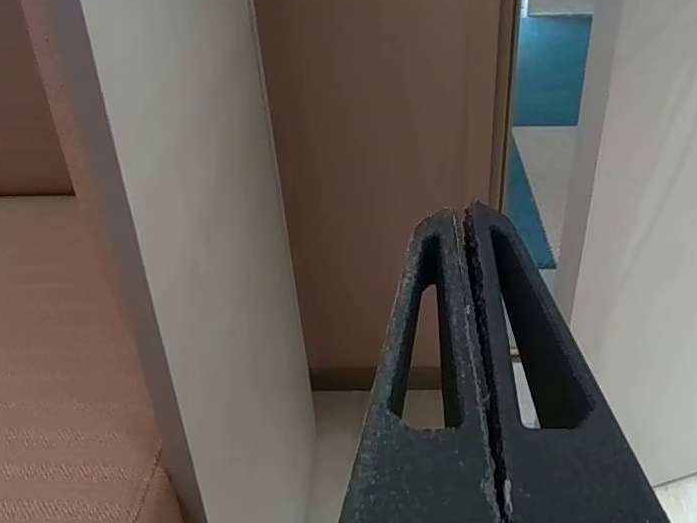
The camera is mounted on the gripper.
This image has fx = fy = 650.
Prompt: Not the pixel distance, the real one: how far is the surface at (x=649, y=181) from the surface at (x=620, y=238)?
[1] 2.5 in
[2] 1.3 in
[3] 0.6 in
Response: [1] 2.5 in

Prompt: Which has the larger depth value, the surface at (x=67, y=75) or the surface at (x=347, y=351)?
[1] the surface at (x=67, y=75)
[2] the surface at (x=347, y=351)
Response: [2] the surface at (x=347, y=351)

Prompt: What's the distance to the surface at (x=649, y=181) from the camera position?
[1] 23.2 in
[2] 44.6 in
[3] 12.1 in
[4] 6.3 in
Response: [1] 23.2 in

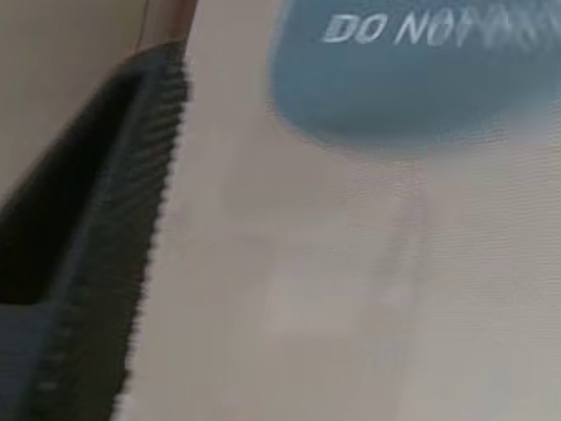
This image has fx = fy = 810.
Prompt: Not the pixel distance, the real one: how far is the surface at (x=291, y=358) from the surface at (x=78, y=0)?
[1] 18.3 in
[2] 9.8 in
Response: [1] 18.3 in

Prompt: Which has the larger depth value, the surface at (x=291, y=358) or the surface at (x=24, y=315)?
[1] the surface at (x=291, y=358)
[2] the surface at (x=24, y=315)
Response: [1] the surface at (x=291, y=358)

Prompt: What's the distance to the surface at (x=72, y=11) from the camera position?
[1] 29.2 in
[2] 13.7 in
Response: [1] 29.2 in

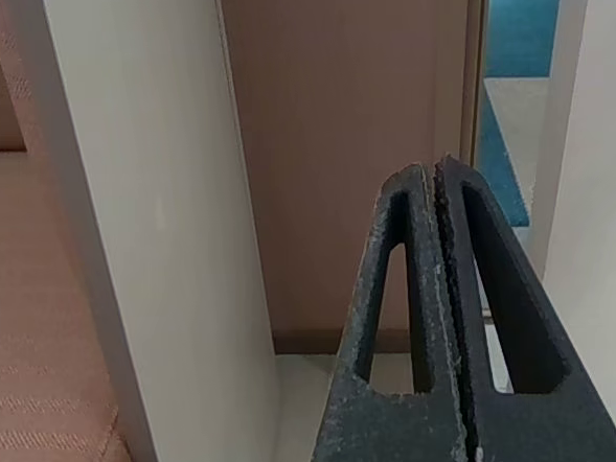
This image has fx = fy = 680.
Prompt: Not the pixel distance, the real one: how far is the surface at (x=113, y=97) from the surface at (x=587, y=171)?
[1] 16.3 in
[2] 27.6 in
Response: [1] 16.3 in

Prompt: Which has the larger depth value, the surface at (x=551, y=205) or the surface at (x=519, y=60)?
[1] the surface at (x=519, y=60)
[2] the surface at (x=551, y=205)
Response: [1] the surface at (x=519, y=60)

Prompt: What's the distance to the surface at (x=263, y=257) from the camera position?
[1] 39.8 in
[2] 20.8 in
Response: [1] 39.8 in

